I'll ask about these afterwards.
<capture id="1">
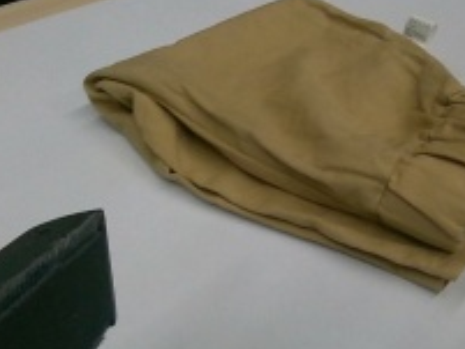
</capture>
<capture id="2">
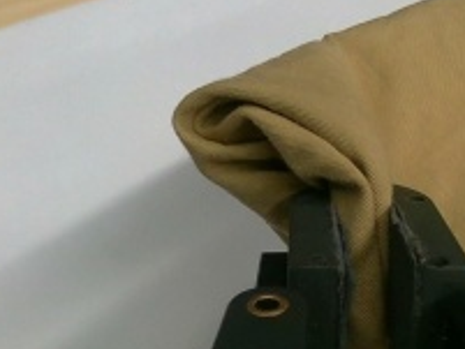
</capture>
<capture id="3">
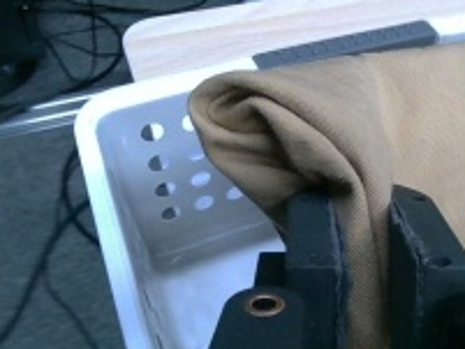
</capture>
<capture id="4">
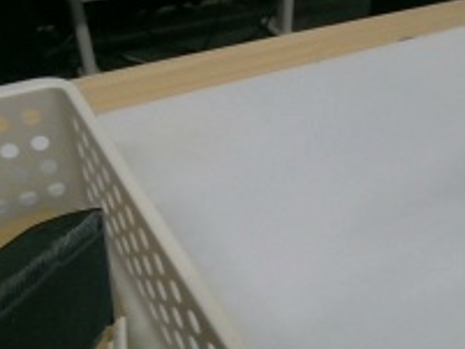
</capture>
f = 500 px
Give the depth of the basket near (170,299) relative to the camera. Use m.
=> 0.199 meters
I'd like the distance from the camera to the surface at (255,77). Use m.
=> 0.440 meters
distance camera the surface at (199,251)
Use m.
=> 0.295 meters
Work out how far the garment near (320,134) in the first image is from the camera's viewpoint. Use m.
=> 0.236 meters
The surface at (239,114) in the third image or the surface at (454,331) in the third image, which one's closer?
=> the surface at (454,331) in the third image
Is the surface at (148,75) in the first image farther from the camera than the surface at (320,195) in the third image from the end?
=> yes
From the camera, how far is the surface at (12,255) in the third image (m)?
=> 1.022 meters
